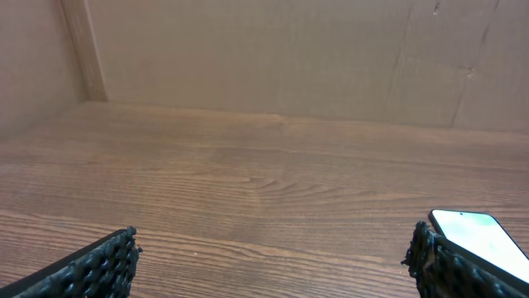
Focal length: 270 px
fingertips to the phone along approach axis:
17.1 cm
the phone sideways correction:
24.4 cm right
